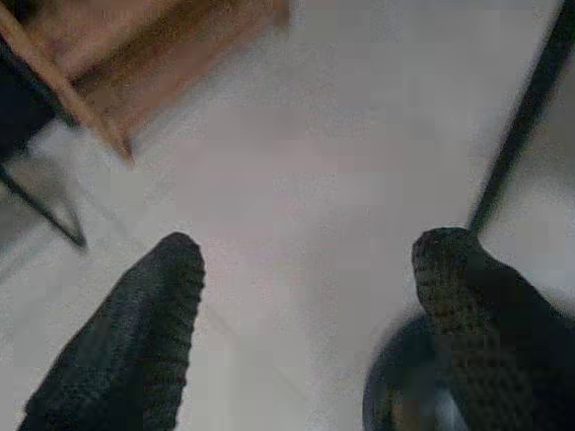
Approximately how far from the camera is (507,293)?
72 mm

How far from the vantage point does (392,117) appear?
83.1 cm

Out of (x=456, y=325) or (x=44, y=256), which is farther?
(x=44, y=256)

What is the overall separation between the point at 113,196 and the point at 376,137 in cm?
55.6

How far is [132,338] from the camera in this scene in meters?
0.062

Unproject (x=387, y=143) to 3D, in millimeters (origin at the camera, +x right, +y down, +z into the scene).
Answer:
(196, -141, 812)

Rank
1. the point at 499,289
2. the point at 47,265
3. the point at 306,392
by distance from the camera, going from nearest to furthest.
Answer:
1. the point at 499,289
2. the point at 306,392
3. the point at 47,265

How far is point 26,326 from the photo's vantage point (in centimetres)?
76.7

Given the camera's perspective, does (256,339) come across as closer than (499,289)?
No

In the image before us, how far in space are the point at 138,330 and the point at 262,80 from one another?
922 mm

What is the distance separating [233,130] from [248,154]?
0.075m

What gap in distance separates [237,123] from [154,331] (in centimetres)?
84.8

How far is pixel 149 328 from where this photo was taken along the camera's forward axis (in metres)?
0.066

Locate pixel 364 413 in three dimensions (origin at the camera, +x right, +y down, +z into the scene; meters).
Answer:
(0.083, 0.214, 0.444)

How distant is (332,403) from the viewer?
61.5cm

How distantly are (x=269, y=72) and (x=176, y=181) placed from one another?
1.074ft

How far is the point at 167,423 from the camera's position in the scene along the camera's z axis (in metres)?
0.067

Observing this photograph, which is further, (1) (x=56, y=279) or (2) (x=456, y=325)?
(1) (x=56, y=279)

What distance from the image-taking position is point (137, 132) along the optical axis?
932 mm

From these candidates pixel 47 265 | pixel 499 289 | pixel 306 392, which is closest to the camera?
pixel 499 289

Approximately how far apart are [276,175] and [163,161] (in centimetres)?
25.1

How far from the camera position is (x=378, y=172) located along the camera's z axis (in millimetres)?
793

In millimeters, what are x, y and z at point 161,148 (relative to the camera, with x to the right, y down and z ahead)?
(-275, -146, 891)
